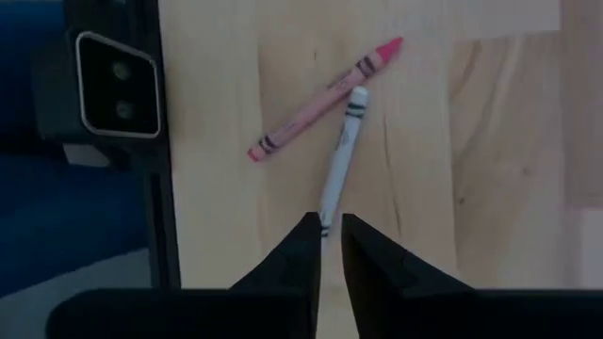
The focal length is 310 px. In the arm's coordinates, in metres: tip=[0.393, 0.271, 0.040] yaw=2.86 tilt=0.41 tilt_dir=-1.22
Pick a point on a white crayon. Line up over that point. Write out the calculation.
White crayon: pixel (359, 97)
Where the gripper would land: (348, 205)
Offset right in the picture ≈ 0.006 m
Offset up in the picture ≈ 0.053 m
Picture right, in the arm's axes = (cos(yaw), sin(yaw)) = (cos(2.86), sin(2.86)) = (-0.961, 0.278)
Picture up, in the arm's axes = (-sin(yaw), cos(yaw)) = (-0.278, -0.961)
Move = offset right × picture right + offset up × picture up = 0.006 × (-0.961, 0.278) + 0.053 × (-0.278, -0.961) = (-0.021, -0.049) m
Target = tip + move = (0.393, 0.271) + (-0.021, -0.049) = (0.372, 0.222) m
Length of the move = √((-0.021)² + (-0.049)²) = 0.053 m
Lined up to begin with (within 0.02 m)? 0.053 ≥ 0.02, so no
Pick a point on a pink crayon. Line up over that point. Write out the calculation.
Pink crayon: pixel (375, 60)
Where the gripper would land: (348, 205)
Offset right in the picture ≈ 0.012 m
Offset up in the picture ≈ 0.069 m
Picture right, in the arm's axes = (cos(yaw), sin(yaw)) = (cos(2.86), sin(2.86)) = (-0.961, 0.278)
Picture up, in the arm's axes = (-sin(yaw), cos(yaw)) = (-0.278, -0.961)
Move = offset right × picture right + offset up × picture up = 0.012 × (-0.961, 0.278) + 0.069 × (-0.278, -0.961) = (-0.031, -0.063) m
Target = tip + move = (0.393, 0.271) + (-0.031, -0.063) = (0.362, 0.208) m
Length of the move = √((-0.031)² + (-0.063)²) = 0.070 m
Lined up to begin with (within 0.02 m)? 0.070 ≥ 0.02, so no
